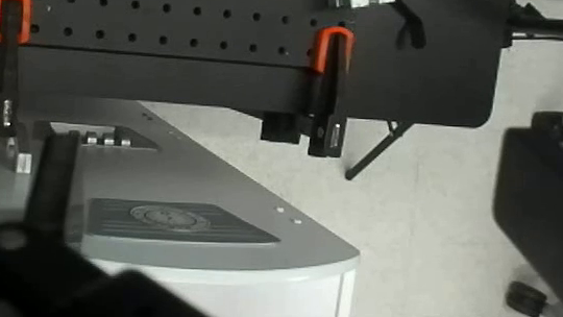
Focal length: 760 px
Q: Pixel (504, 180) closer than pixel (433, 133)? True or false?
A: true
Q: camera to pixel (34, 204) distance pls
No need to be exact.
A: About 5 inches.
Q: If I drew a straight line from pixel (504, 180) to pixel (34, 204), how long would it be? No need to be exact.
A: That's roughly 4 inches.
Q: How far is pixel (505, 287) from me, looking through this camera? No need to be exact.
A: Pixel (505, 287) sits about 64 inches away.
